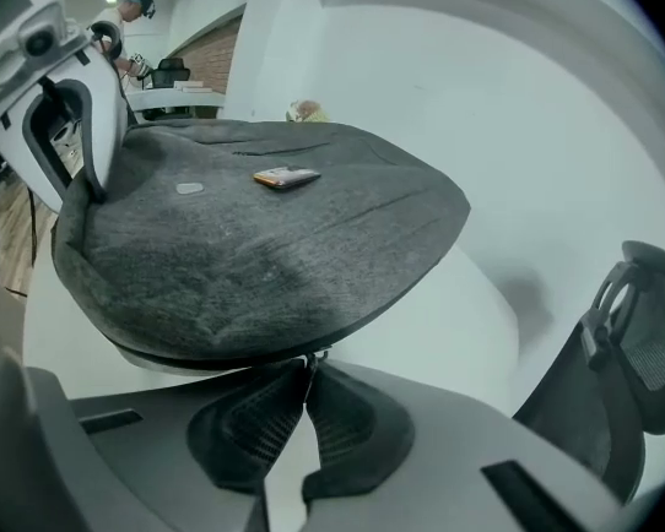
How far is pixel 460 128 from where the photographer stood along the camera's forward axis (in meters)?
0.393

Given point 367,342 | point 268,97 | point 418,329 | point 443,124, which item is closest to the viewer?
point 367,342

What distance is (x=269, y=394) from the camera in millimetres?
72

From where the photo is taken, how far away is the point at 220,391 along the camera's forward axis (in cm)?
5.6

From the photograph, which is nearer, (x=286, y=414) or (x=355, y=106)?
(x=286, y=414)

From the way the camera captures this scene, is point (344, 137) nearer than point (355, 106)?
Yes

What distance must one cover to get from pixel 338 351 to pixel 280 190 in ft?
0.500

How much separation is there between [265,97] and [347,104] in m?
0.379

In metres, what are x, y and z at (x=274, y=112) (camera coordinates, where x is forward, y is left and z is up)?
(0.689, 0.252, 0.723)

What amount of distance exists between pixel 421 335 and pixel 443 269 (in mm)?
149

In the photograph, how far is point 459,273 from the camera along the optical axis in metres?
0.289

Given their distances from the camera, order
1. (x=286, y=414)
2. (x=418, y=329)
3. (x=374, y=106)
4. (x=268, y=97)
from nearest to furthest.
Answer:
(x=286, y=414)
(x=418, y=329)
(x=374, y=106)
(x=268, y=97)

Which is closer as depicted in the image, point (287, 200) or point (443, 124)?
point (287, 200)

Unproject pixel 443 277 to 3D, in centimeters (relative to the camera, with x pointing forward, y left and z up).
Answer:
(25.6, -16.3, -1.7)

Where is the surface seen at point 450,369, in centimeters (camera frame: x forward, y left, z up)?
(15.7, -11.9, -10.1)

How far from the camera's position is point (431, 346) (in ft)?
0.545

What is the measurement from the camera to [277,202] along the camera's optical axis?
0.507ft

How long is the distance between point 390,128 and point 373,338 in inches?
25.40

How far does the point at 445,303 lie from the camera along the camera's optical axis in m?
0.219

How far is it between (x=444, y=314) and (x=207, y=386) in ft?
0.774

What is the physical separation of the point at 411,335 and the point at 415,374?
0.037 metres

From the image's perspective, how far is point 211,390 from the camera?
55 mm

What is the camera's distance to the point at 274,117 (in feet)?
2.319
